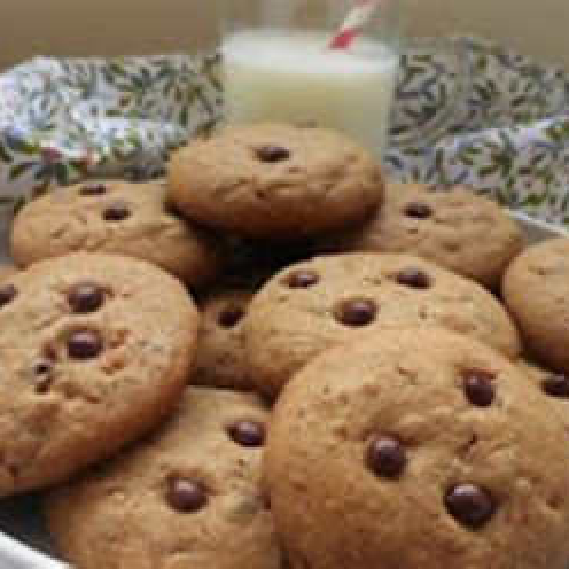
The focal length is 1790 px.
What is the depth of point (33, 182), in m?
0.59
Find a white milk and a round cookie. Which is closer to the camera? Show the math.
White milk: pixel (310, 81), depth ≈ 63.9 cm
Round cookie: pixel (51, 375), depth ≈ 46.3 cm
Depths: 46.3 < 63.9
Answer: round cookie
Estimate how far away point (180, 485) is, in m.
0.45
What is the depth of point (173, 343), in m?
0.47
